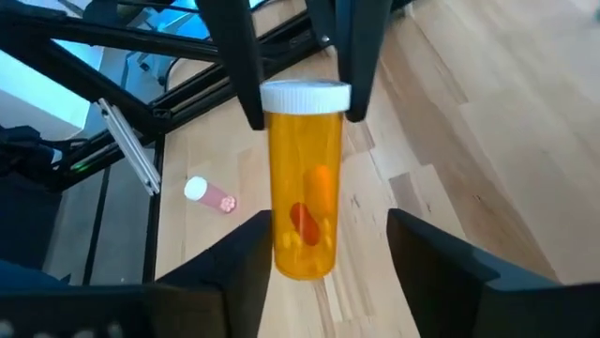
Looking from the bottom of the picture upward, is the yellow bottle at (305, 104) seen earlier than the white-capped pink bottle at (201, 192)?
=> no
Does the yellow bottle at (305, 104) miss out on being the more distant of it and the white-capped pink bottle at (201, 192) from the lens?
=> yes
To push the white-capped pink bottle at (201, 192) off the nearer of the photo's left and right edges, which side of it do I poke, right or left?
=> right
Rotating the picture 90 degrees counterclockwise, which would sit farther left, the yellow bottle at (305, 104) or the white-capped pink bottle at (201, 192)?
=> the yellow bottle
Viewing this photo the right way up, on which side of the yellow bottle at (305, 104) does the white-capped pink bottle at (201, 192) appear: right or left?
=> left
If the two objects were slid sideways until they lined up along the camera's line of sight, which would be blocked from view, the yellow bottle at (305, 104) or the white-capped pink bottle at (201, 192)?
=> the white-capped pink bottle
